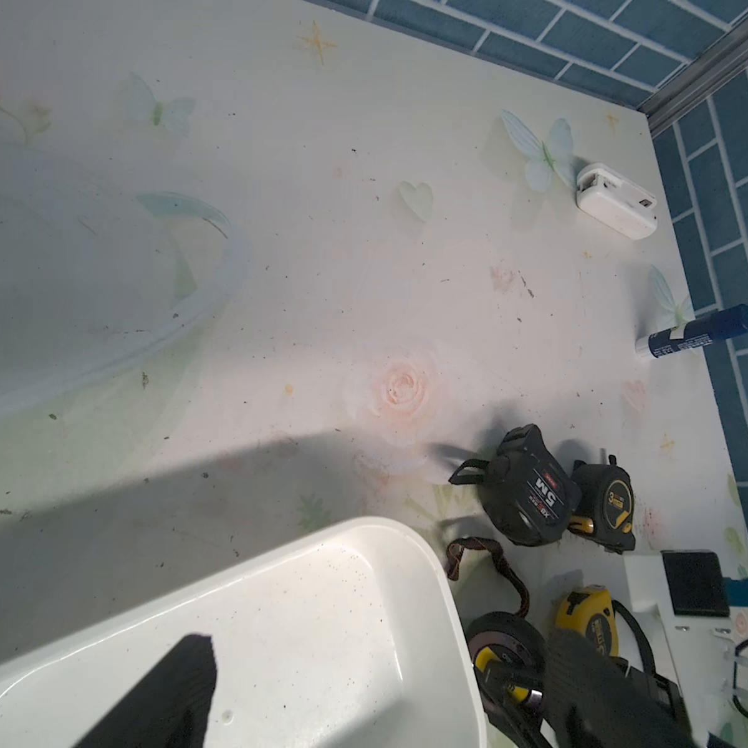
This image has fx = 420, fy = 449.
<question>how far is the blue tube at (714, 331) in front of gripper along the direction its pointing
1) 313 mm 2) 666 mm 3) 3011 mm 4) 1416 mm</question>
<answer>1</answer>
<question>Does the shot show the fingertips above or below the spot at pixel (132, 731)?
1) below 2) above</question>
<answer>2</answer>
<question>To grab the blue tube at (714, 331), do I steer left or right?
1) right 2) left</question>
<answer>1</answer>
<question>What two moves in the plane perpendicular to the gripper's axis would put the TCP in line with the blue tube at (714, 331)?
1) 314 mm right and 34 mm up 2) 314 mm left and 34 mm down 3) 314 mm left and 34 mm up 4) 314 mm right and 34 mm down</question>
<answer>4</answer>
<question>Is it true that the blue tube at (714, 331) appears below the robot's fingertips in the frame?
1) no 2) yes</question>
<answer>1</answer>
